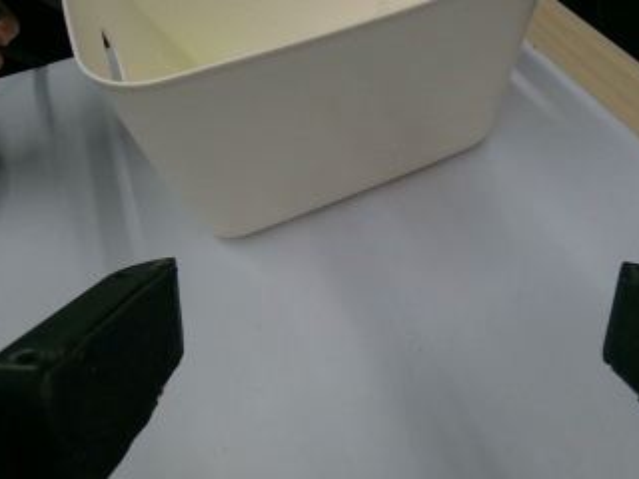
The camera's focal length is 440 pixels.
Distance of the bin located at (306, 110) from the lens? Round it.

~23cm

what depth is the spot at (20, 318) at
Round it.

~31cm

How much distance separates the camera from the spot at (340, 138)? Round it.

~26cm

